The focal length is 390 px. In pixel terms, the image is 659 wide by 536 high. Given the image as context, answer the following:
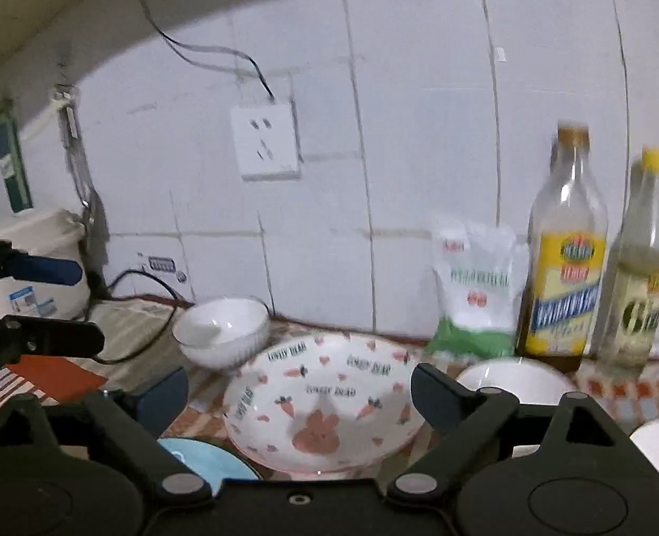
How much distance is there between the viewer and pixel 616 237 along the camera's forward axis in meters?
0.357

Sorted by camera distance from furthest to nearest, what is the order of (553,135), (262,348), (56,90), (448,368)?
(56,90)
(262,348)
(448,368)
(553,135)

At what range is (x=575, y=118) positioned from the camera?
33.4 centimetres

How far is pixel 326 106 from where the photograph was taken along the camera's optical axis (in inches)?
17.00

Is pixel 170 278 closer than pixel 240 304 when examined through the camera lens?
No

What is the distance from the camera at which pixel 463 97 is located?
37.4 cm

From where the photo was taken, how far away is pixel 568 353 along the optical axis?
1.214 ft

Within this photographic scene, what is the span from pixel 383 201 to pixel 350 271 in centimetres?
10.4

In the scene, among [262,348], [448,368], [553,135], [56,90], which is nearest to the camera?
[553,135]

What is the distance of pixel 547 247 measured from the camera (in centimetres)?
34.3

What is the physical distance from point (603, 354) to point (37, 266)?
543 millimetres

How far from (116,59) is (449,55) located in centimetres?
49.5

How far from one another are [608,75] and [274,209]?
1.452 ft

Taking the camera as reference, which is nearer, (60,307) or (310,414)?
(310,414)

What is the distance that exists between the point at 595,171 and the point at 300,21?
0.369 m

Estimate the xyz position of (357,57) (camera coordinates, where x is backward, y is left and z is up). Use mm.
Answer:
(-395, -34, 234)

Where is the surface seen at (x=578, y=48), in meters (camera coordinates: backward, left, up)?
(-0.301, -0.262, 0.227)

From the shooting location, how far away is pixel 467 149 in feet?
1.296

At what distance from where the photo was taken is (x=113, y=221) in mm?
639

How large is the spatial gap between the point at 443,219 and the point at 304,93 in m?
0.218

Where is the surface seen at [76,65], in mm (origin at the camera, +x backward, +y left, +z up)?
(-530, 442, 369)

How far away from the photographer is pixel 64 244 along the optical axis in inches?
22.46

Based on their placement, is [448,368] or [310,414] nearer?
[310,414]
